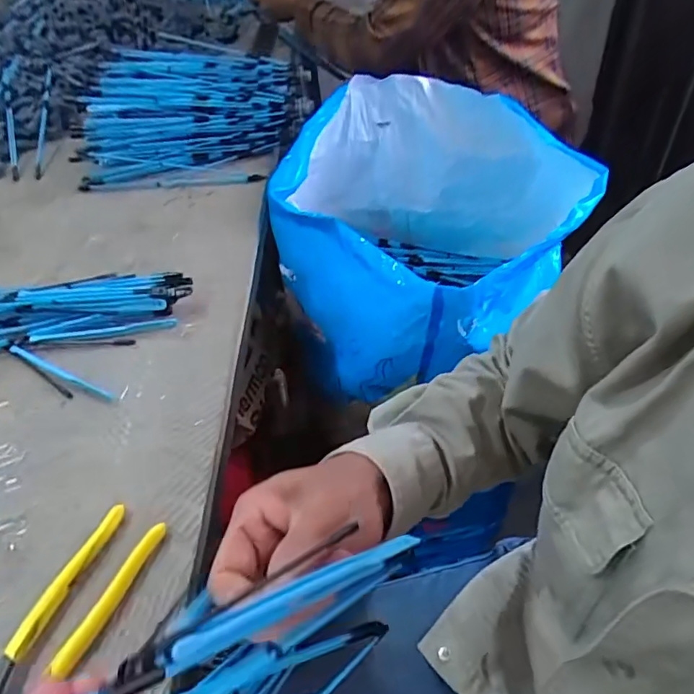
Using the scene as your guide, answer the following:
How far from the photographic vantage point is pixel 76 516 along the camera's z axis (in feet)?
1.312

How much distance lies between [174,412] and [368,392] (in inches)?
9.98

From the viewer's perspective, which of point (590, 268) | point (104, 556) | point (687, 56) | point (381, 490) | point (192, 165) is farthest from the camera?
point (687, 56)

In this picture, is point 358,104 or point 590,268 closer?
point 590,268

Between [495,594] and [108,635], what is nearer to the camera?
[108,635]

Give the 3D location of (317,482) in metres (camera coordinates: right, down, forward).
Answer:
(-0.016, 0.073, 0.284)

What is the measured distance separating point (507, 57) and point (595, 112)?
63.9 cm

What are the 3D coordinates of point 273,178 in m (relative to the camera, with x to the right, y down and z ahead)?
(-0.091, -0.206, 0.646)

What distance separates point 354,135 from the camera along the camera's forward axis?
77.8 centimetres

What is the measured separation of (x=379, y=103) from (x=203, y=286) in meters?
0.393

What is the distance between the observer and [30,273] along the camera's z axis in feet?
2.057

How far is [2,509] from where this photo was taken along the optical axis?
0.408m

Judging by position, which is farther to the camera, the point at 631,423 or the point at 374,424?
the point at 374,424

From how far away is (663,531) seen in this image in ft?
0.723

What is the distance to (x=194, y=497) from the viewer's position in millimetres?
400

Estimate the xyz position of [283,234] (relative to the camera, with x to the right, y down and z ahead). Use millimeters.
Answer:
(-81, -143, 673)

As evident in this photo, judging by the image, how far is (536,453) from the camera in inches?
14.53

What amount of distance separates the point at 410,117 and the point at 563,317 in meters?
0.569

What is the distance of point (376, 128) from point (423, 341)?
39.5 centimetres

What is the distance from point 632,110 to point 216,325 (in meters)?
1.347

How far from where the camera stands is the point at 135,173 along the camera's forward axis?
0.706 m

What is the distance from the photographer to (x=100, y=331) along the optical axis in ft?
1.708

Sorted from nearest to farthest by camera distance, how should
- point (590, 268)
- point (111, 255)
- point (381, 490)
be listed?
1. point (590, 268)
2. point (381, 490)
3. point (111, 255)
